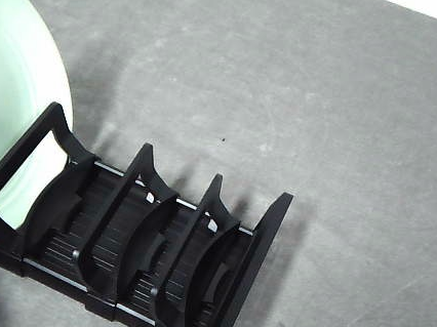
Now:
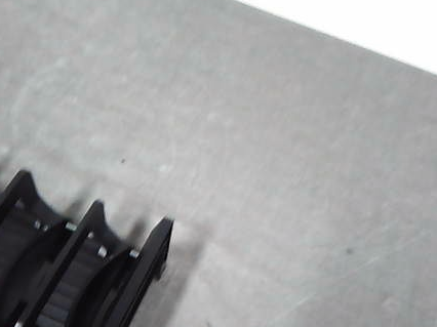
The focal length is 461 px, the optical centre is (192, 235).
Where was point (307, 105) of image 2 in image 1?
[407, 86]
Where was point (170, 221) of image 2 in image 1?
[290, 196]
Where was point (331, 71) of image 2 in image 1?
[430, 52]
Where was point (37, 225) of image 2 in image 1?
[150, 198]
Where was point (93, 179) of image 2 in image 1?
[196, 157]
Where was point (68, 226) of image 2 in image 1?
[178, 200]
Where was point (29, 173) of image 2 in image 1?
[151, 147]
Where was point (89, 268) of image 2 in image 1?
[199, 241]
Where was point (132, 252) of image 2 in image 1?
[240, 228]
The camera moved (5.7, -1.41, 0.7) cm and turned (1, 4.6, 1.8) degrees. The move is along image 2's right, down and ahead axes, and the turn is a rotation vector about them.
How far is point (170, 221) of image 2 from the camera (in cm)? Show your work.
In image 1: (290, 196)
Lens distortion: small
Corrected for the turn = (290, 196) rotated by (-1, -4.6, -1.8) degrees = (251, 202)
Shift in x = 251 − 170 = 81 px
Pixels from centre = 251 − 192 = 59 px
Depth = (focal length × move right − pixels from centre × move ahead) / shift = (461 × 5.7 − 59 × 0.7) / 81 = (2627.7 − 41.3) / 81 = 2586.4 / 81 = 31.9 cm
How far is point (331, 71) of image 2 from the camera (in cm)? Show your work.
In image 1: (430, 52)
Lens distortion: small
Corrected for the turn = (430, 52) rotated by (-1, -4.6, -1.8) degrees = (378, 61)
Shift in x = 378 − 331 = 47 px
Pixels from centre = 378 − 192 = 186 px
Depth = (focal length × move right − pixels from centre × move ahead) / shift = (461 × 5.7 − 186 × 0.7) / 47 = (2627.7 − 130.2) / 47 = 2497.5 / 47 = 53.1 cm
